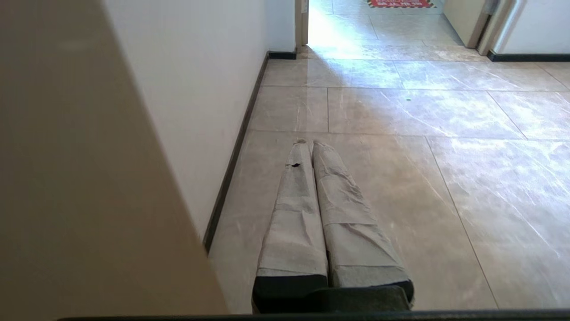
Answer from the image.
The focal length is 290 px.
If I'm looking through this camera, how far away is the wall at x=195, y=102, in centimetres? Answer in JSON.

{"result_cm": 73.3}

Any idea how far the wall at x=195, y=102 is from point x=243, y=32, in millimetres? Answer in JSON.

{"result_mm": 604}

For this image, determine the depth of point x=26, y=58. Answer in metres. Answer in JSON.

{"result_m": 0.126}

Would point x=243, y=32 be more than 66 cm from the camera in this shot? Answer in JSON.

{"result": true}

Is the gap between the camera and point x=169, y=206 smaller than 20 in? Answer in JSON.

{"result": true}

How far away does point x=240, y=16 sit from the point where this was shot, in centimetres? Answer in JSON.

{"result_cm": 113.6}

